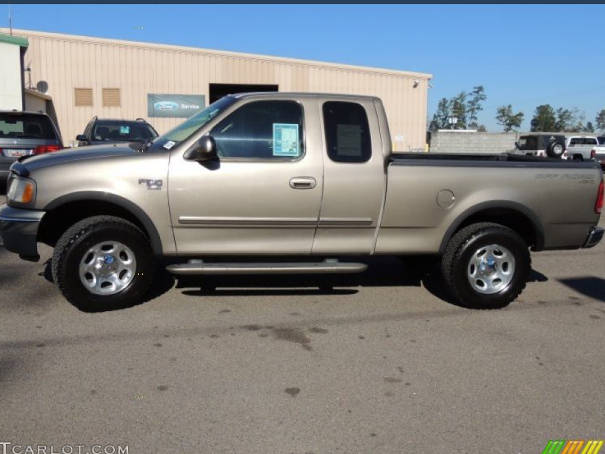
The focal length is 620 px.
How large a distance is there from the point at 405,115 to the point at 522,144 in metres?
6.19

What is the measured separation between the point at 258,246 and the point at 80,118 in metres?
25.8

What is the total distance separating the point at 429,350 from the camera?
4648 mm

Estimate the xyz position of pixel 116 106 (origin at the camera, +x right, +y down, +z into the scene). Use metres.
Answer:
(-8.71, -5.64, 28.74)

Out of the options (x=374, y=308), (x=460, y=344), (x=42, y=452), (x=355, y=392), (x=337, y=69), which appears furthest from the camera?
(x=337, y=69)

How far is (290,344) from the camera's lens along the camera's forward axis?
15.4ft

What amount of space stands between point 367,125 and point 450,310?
73.8 inches

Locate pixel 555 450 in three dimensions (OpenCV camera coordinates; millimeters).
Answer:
(1348, 1191, 3281)

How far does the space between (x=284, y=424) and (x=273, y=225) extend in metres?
2.23

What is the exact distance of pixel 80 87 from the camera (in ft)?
92.5

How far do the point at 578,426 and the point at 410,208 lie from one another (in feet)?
8.11

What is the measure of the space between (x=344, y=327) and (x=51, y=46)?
26.7 meters

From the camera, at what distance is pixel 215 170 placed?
521cm

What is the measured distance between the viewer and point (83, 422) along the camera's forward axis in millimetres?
3388

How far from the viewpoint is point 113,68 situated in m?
28.4

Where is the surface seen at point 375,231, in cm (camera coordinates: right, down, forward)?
(66, 4, 554)

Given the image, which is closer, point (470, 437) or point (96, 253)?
point (470, 437)

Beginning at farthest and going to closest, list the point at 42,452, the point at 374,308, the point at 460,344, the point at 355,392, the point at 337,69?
the point at 337,69 → the point at 374,308 → the point at 460,344 → the point at 355,392 → the point at 42,452

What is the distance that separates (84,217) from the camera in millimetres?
5518

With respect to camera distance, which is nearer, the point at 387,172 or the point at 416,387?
the point at 416,387

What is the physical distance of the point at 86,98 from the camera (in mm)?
28340

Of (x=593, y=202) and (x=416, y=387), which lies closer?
(x=416, y=387)

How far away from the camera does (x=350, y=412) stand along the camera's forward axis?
11.9 feet
